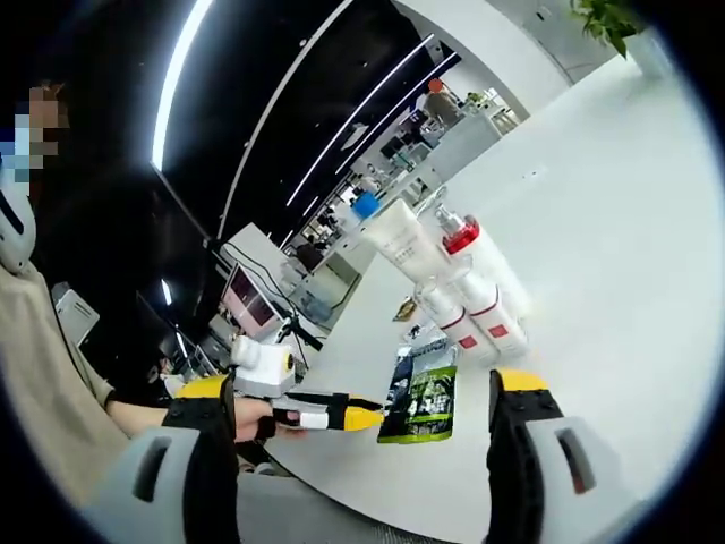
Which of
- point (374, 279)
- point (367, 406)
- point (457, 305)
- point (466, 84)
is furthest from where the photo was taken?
point (466, 84)

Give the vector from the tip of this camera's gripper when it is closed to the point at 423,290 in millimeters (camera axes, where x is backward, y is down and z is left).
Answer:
(-74, -38, -42)

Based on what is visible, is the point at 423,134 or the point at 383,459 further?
the point at 423,134

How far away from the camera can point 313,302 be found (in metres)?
3.817

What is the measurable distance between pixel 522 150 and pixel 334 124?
3.995 metres

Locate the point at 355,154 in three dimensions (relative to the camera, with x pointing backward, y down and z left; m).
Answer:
(-5.018, -2.666, 0.134)

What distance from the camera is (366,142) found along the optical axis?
190.48 inches

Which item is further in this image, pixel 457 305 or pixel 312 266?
pixel 312 266

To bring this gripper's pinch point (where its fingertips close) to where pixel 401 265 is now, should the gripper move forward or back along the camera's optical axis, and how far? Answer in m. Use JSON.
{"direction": "forward", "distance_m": 0.116}

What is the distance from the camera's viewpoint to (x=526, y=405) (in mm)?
63

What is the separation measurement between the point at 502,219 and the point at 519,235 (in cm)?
8.8

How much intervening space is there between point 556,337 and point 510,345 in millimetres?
51

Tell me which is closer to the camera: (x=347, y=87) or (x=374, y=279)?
(x=374, y=279)

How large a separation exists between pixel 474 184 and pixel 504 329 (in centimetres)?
64.1

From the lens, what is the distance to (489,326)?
179 millimetres

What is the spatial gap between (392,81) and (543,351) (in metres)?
5.050

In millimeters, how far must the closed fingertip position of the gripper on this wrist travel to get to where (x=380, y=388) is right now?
243

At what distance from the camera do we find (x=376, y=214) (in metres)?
2.791

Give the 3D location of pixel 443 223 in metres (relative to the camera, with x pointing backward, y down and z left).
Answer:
(-0.202, -0.042, -0.074)

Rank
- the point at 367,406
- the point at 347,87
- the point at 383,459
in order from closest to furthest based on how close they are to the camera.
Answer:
the point at 383,459 → the point at 367,406 → the point at 347,87

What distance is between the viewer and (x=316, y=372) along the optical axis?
23.05 inches

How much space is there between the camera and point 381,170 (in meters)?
4.990

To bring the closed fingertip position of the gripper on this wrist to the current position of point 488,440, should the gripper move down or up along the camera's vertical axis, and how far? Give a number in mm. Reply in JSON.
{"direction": "down", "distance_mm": 92}

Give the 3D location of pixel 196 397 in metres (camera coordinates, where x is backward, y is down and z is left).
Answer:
(-0.074, 0.055, 0.071)

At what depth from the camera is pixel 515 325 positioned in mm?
177

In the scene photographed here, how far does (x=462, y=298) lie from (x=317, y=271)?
3.691 meters

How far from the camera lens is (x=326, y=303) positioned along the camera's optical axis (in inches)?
151.46
